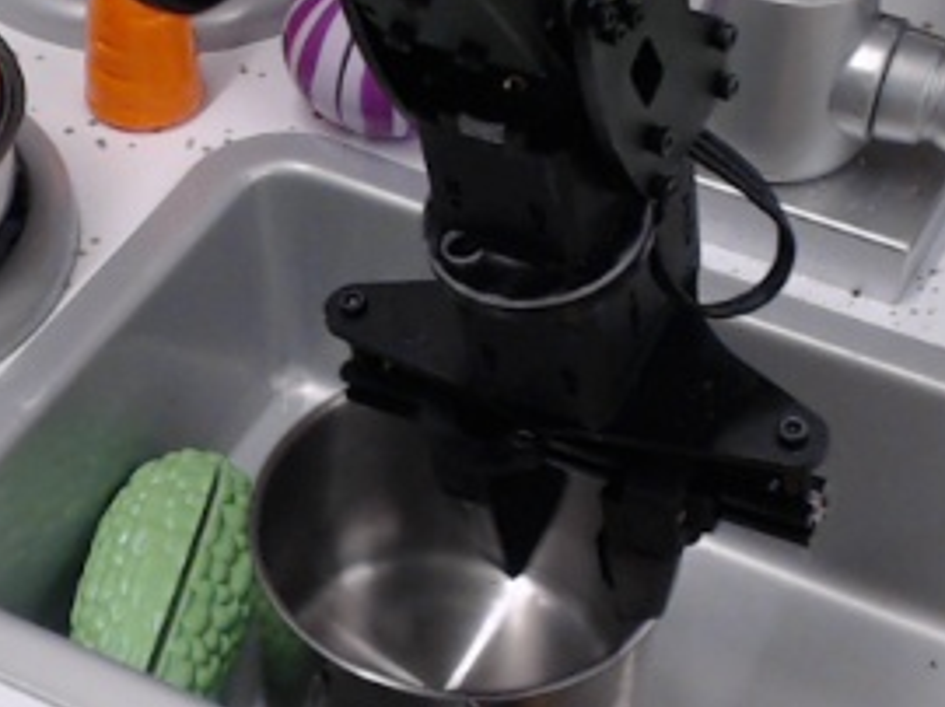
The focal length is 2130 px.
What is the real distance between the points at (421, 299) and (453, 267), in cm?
5.5
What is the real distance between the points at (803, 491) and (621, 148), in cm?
10.0
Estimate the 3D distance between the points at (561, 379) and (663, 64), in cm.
7.2
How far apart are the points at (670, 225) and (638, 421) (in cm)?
3.7
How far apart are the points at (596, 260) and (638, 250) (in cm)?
0.8
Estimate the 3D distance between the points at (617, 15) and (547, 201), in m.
0.043
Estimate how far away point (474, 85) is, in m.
0.343
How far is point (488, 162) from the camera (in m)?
0.346
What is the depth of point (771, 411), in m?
0.391
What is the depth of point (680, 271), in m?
0.410
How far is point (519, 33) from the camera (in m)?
0.308
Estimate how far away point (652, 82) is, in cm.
33.8
